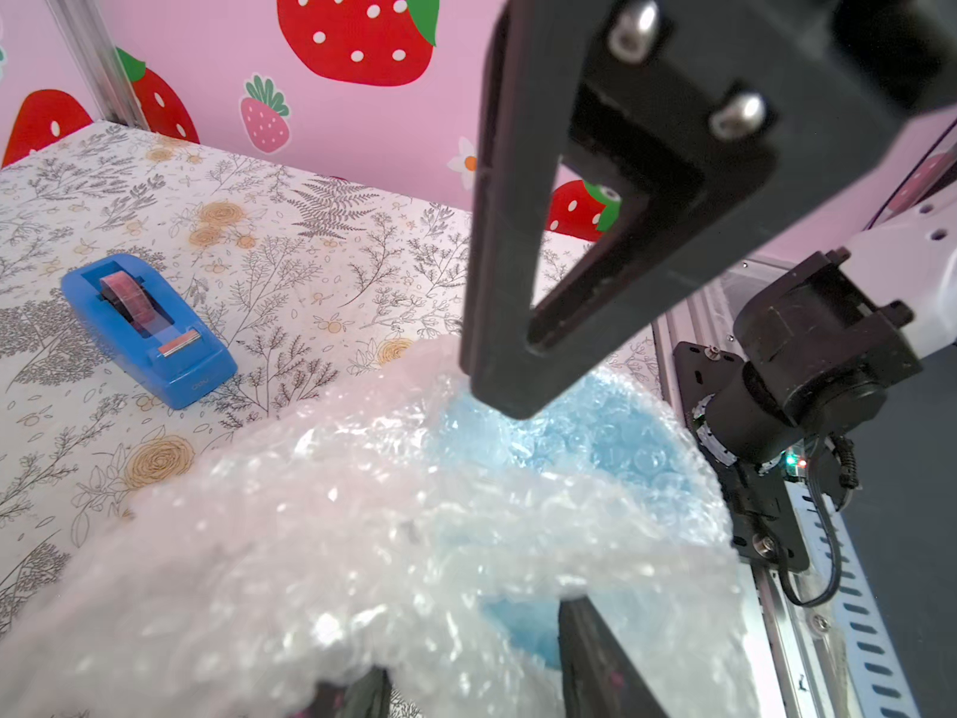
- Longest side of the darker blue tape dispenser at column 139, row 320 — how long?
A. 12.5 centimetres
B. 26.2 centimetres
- A.
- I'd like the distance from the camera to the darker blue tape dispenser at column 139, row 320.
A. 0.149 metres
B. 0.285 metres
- B.
